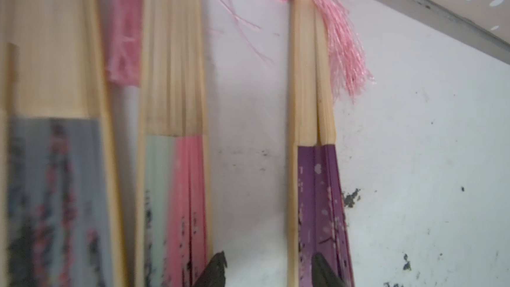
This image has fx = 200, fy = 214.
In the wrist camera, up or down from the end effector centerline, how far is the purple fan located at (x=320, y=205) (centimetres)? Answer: up: 1.1 cm
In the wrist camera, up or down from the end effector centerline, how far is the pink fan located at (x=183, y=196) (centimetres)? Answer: up: 2.9 cm
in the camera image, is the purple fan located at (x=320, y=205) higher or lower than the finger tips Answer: higher
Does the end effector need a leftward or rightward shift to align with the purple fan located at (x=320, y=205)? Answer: right
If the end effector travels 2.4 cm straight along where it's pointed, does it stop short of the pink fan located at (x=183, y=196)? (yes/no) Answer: no
